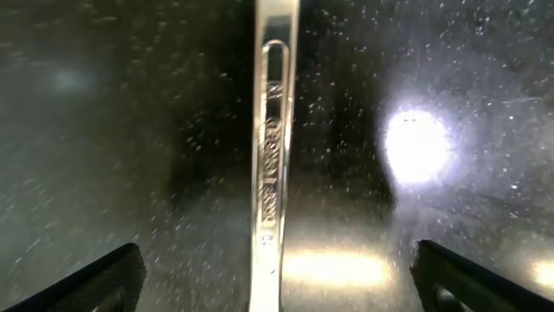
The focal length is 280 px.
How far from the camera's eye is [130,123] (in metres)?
0.10

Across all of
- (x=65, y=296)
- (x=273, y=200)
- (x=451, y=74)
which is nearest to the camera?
(x=65, y=296)

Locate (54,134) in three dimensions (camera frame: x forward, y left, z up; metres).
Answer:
(0.105, 0.082, 0.008)

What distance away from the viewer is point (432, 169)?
103mm

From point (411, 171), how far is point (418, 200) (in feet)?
0.04

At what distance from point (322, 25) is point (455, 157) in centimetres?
6.6

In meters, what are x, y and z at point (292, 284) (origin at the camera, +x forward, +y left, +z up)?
(0.127, -0.010, -0.058)

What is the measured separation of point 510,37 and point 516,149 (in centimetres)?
3.9

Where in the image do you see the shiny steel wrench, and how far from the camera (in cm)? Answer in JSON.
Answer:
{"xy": [272, 130], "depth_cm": 9.9}

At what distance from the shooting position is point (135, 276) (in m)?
0.10

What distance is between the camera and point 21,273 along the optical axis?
0.13m

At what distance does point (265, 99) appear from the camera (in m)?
0.10

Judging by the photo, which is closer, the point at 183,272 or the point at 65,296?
the point at 65,296

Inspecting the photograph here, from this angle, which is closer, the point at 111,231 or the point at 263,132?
the point at 263,132

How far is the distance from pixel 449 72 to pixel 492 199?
0.177 feet

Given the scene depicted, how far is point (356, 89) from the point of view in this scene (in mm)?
93

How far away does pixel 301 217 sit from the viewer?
11.3 centimetres

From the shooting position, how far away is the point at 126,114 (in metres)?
0.10
